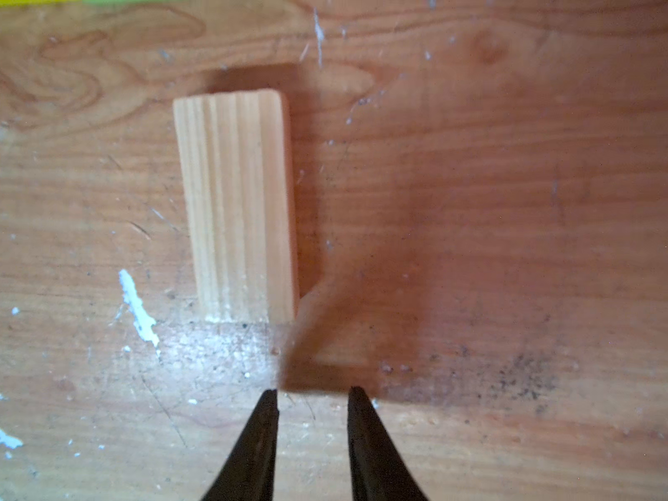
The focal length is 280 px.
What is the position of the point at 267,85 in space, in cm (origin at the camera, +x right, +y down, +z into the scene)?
(-2.0, -4.6, 8.3)

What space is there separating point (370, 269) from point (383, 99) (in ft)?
0.160

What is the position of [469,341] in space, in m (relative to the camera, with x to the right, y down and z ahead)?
(0.046, 0.029, 0.100)

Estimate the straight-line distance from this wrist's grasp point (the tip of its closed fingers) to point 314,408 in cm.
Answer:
1.2

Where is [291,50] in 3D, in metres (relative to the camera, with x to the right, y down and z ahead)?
(-0.013, -0.055, 0.081)

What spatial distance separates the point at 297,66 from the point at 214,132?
3.1 centimetres

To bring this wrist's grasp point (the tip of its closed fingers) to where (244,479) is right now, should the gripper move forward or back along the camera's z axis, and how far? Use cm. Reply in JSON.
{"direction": "back", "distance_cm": 3.5}

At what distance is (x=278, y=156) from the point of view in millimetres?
77

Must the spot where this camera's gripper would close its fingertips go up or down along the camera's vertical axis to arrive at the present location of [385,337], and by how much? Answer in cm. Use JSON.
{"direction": "up", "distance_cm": 2.1}

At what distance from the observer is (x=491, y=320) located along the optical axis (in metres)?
0.098

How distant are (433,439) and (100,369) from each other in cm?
13.0

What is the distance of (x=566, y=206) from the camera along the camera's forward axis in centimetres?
9.0

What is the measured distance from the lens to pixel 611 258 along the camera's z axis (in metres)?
0.093

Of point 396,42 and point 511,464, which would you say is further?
point 511,464

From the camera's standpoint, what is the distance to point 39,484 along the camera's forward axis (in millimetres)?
118

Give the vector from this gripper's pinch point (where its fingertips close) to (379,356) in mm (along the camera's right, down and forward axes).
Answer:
(22, -14, 6)

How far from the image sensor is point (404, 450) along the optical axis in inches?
4.31

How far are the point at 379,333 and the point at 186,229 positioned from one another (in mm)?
74

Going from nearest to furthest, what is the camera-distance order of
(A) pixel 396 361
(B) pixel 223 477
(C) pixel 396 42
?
(B) pixel 223 477
(C) pixel 396 42
(A) pixel 396 361

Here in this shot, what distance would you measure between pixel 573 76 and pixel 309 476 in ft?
0.503

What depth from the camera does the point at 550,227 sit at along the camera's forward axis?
0.091m

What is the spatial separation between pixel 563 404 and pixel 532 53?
10.7cm

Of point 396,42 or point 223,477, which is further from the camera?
point 396,42

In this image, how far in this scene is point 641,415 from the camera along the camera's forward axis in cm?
10.5

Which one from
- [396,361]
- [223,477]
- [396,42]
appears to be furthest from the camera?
[396,361]

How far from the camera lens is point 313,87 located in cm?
8.3
